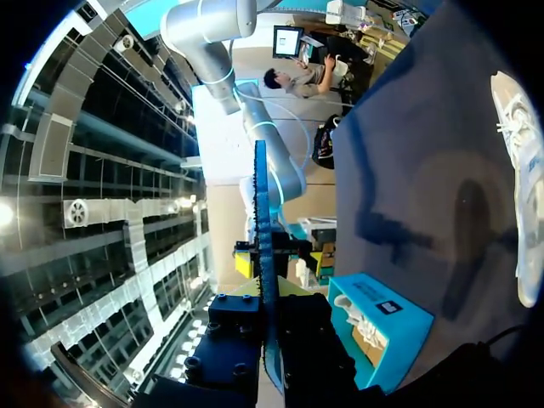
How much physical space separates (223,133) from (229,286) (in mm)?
2157

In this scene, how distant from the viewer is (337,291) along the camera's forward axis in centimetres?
55.9

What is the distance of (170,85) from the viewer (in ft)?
13.892

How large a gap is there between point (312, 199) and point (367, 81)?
163.4 cm

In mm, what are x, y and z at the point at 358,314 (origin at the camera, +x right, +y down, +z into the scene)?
(246, 295, 396)

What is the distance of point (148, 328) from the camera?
3.156 metres

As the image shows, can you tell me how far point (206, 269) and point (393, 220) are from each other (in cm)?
711.6

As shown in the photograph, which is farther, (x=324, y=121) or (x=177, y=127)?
(x=177, y=127)

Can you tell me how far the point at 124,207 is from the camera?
3137 millimetres

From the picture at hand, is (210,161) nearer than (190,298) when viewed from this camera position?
Yes

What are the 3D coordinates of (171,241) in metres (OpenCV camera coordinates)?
(-3.302, 1.113, 5.295)

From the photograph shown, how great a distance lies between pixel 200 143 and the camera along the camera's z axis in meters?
1.712

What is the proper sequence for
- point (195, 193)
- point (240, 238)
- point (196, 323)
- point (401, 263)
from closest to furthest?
point (401, 263), point (240, 238), point (196, 323), point (195, 193)

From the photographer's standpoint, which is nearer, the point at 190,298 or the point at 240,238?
the point at 240,238

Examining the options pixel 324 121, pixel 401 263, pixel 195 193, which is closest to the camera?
pixel 401 263

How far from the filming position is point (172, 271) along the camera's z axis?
16.318 feet

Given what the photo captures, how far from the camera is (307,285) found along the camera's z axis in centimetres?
191.5

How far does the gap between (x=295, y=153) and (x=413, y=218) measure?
1.861m

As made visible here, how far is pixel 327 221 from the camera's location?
1.986 metres

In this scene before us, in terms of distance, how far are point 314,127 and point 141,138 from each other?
13.994 feet

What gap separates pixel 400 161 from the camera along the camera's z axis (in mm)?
374

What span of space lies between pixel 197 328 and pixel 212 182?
5433 mm

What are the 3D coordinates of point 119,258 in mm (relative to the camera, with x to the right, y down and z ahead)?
(-3609, 1205, 3050)
